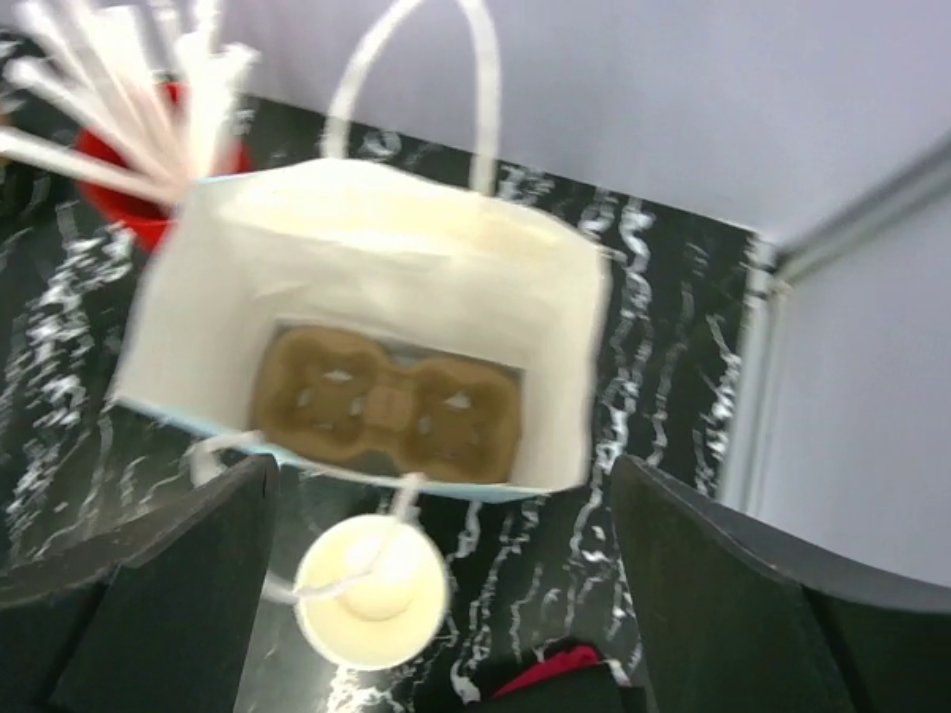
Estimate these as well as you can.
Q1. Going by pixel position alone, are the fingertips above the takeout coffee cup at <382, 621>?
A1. Yep.

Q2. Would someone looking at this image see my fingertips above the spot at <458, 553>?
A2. Yep.

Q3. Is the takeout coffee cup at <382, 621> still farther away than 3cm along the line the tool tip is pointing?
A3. yep

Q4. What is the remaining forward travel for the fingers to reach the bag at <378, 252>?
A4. Looks like 21.9cm.

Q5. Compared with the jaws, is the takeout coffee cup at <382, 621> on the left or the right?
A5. left

